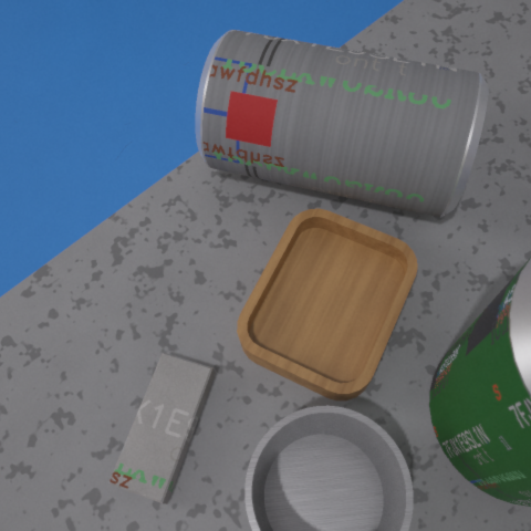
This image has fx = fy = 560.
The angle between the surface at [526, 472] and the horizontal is 90°.
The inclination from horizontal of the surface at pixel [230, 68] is 12°.
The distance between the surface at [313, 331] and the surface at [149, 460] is 4 inches.
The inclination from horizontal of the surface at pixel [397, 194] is 87°.
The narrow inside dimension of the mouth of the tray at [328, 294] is 2 inches.
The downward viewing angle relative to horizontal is 66°.
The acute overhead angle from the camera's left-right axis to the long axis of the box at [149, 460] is 72°.
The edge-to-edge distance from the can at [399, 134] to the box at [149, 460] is 4 inches.
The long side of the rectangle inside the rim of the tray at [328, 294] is 3 inches.
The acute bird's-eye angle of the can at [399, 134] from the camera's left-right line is 16°.
